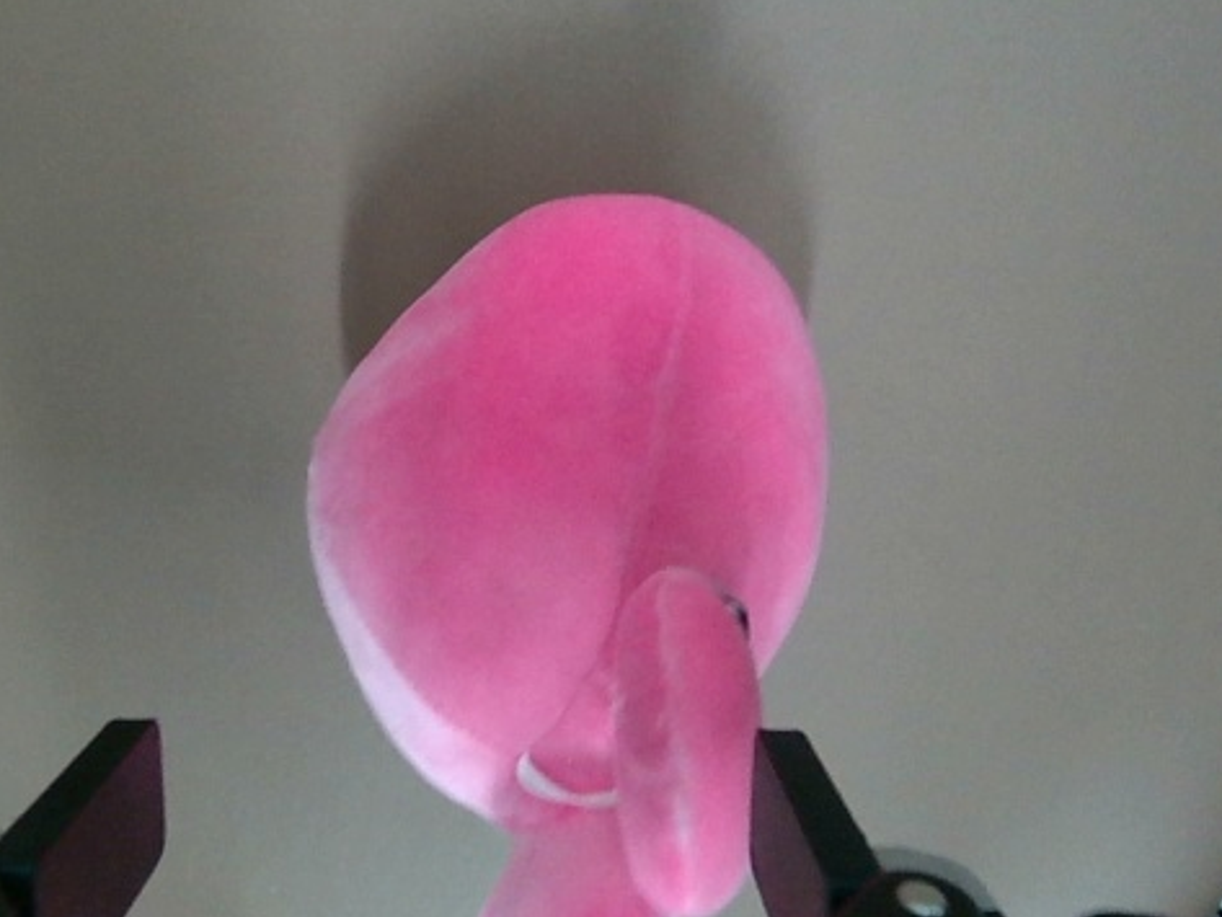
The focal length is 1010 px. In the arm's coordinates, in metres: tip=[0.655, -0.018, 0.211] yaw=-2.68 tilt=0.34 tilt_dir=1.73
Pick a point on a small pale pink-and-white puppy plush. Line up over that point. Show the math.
Small pale pink-and-white puppy plush: at (569, 471)
Spot straight below the gripper: (504, 575)
Error right in the image ≈ 0.014 m
Error up in the image ≈ 0.021 m
Image right, in the arm's axes = (cos(yaw), sin(yaw)) = (cos(-2.68), sin(-2.68)) = (-0.895, -0.445)
Image up, in the arm's axes = (-sin(yaw), cos(yaw)) = (0.445, -0.895)
Move = error right × image right + error up × image up = 0.014 × (-0.895, -0.445) + 0.021 × (0.445, -0.895) = (-0.003, -0.025) m
New position = tip + move = (0.655, -0.018) + (-0.003, -0.025) = (0.652, -0.043) m
Length of the move = √((-0.003)² + (-0.025)²) = 0.025 m
Lined up before moving (within 0.02 m)? 0.025 ≥ 0.02, so no
